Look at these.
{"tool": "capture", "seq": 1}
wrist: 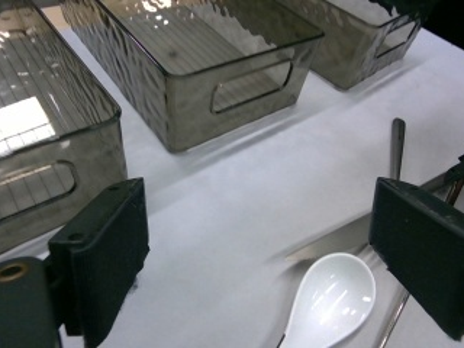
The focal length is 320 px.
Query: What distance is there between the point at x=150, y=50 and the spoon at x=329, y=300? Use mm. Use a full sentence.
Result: The distance from the point at x=150, y=50 to the spoon at x=329, y=300 is 305 mm.
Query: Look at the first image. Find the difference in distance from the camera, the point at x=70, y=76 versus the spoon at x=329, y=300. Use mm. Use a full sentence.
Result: Along the optical axis, the point at x=70, y=76 is offset behind the spoon at x=329, y=300 by 33 mm.
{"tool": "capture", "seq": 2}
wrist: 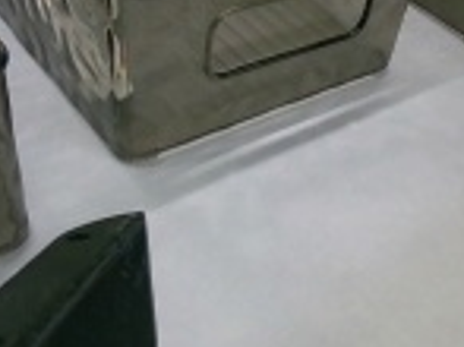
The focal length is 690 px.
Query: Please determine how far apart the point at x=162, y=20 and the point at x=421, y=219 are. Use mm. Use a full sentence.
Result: The Euclidean distance from the point at x=162, y=20 to the point at x=421, y=219 measures 127 mm.
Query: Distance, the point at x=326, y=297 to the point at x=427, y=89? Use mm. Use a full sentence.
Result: A string stretched from the point at x=326, y=297 to the point at x=427, y=89 would measure 144 mm.
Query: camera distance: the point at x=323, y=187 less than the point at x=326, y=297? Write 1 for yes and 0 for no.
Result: 0
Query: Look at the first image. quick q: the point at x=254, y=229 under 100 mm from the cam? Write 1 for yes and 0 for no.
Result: 0
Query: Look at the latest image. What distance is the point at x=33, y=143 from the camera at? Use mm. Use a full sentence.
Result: Relative to the camera, the point at x=33, y=143 sits at a depth of 285 mm.
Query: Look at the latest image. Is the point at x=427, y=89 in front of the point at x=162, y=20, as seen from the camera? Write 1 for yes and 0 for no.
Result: 0
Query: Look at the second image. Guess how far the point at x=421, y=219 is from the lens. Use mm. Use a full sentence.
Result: The distance from the camera to the point at x=421, y=219 is 275 mm.
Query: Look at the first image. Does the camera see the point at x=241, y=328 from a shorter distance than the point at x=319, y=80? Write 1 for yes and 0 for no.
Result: 1
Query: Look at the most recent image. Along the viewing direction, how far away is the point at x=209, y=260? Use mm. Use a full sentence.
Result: The point at x=209, y=260 sits 251 mm from the camera.
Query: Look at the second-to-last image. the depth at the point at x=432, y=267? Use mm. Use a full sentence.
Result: Seen from the camera, the point at x=432, y=267 lies at a depth of 74 mm.
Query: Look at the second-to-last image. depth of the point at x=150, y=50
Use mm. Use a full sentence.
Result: Measured from the camera, the point at x=150, y=50 is 347 mm away.
